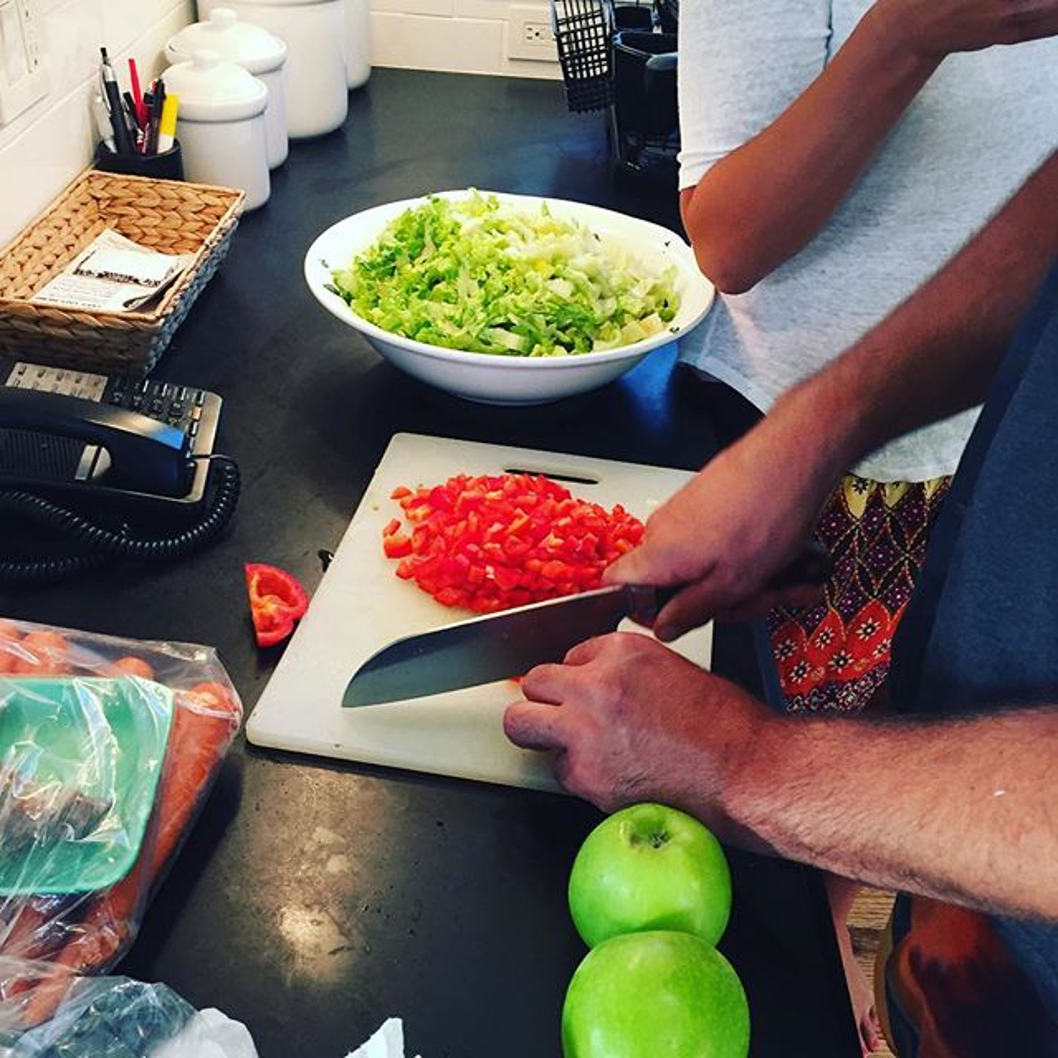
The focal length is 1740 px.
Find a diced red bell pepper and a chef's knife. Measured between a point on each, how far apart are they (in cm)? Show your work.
Diced red bell pepper: pixel (505, 541), depth: about 118.1 cm
Chef's knife: pixel (521, 638), depth: about 109.9 cm
Difference across the image: about 6.2 cm
Depth difference = 118.1 - 109.9 = 8.2 cm
Total distance = sqrt(difference across the image^2 + depth difference^2) = sqrt(6.2^2 + 8.2^2) = 10.3 cm
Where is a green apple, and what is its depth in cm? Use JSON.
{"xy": [655, 1000], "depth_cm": 88.8}
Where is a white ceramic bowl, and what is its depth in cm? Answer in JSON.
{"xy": [509, 369], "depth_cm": 128.6}
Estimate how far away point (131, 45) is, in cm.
165.8
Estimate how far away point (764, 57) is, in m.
1.206
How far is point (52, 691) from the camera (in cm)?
98.9
